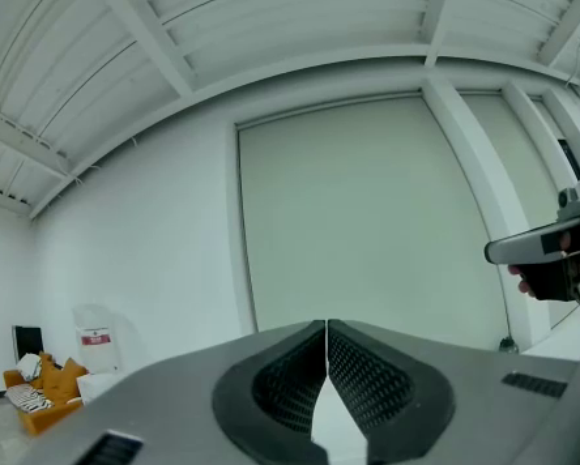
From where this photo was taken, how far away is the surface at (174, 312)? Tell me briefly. The camera is 1077 millimetres from the surface at (174, 312).
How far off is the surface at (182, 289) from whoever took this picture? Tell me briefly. Close to 1095 millimetres.
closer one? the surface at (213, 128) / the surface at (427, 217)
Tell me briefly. The surface at (427, 217) sits closer.
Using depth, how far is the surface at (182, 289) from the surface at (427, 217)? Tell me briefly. Roughly 1537 millimetres in a straight line.
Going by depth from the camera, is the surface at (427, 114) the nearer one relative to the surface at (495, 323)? No
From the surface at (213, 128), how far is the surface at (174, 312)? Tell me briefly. Roughly 1259 millimetres in a straight line.
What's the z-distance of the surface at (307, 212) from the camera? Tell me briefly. The camera is 1199 millimetres from the surface at (307, 212).
